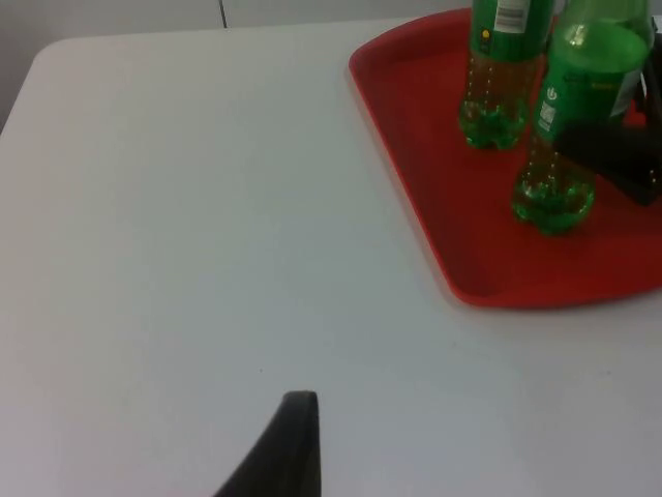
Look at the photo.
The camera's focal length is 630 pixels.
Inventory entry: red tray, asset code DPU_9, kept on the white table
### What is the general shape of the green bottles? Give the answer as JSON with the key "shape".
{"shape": "cylindrical"}

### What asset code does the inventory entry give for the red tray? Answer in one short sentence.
The asset code for the red tray is DPU_9.

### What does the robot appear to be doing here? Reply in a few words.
Moving green bottles at a tray

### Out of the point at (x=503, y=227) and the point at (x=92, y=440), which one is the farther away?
the point at (x=503, y=227)

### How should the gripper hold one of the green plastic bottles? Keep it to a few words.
Grip gently and keep it upright

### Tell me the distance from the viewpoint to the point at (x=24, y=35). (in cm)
~72.9 cm

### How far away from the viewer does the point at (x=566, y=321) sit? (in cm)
~46.4 cm

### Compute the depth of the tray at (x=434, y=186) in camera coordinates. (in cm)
~55.8 cm

